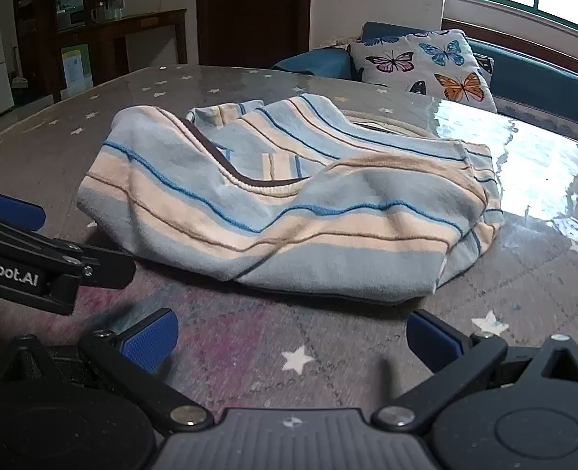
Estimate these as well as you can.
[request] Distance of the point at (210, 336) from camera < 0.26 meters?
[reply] Yes.
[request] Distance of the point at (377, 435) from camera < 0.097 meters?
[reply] Yes.
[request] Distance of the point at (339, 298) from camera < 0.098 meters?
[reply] No.
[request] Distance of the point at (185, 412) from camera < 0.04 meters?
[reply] No.
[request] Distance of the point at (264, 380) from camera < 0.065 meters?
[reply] No.
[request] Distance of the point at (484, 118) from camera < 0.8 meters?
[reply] Yes.
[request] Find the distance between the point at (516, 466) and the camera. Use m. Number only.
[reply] 0.04
